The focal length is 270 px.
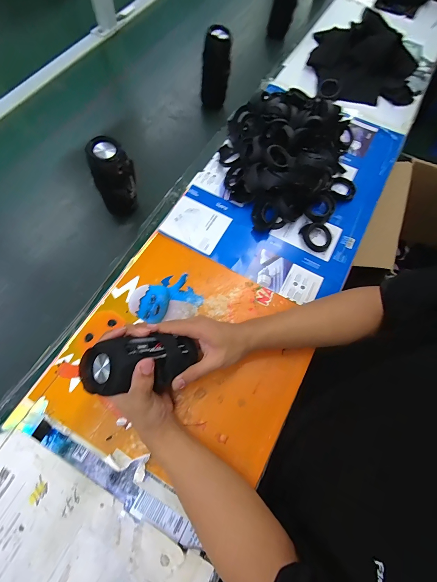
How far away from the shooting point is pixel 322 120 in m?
0.60

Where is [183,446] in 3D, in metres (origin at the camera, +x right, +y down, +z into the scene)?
(-0.048, 0.209, 0.359)

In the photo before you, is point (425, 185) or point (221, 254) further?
point (425, 185)

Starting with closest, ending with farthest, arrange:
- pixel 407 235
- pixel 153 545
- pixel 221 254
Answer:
pixel 153 545 < pixel 221 254 < pixel 407 235

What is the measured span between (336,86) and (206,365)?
81.8 centimetres

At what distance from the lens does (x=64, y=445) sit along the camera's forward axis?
397mm

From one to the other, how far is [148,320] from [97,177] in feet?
0.89

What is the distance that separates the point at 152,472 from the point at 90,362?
20.6 cm

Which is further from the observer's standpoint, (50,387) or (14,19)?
(14,19)

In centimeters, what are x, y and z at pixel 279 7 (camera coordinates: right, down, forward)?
(17.7, -83.1, 82.0)

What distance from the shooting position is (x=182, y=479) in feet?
1.12

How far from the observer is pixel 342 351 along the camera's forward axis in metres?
0.41

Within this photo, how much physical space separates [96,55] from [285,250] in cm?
90.7

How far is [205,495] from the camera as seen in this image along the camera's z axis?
1.092 feet

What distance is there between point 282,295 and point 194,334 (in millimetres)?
207

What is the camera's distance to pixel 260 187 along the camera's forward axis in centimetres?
53.8

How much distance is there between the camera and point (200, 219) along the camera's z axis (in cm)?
56.7

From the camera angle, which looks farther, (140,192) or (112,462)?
(140,192)

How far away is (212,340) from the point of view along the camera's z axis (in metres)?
0.39

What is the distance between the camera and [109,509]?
370 millimetres

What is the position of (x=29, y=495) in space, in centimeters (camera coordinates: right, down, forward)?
(-26.6, 28.7, 36.8)

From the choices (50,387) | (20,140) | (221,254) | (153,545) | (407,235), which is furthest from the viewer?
(407,235)

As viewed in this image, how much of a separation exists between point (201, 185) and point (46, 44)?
1088 millimetres
